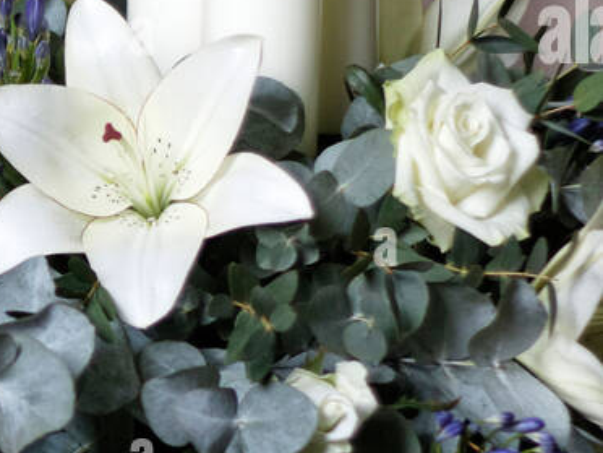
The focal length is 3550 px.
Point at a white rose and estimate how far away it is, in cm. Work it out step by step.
Position in the image: (464, 155)
Opposite edges: (414, 65), (509, 237)
Apparent size = √((509 − 414)² + (237 − 65)²) = 196 px
Physical size ≈ 7.9 cm
Depth = focal length × physical size / apparent size = 3550 × 7.9 / 196 = 143.1 cm
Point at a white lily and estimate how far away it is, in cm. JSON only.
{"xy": [128, 163], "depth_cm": 147.5}
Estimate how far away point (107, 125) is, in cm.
148.3
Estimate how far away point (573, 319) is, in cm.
143.3
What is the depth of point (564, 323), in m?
1.44
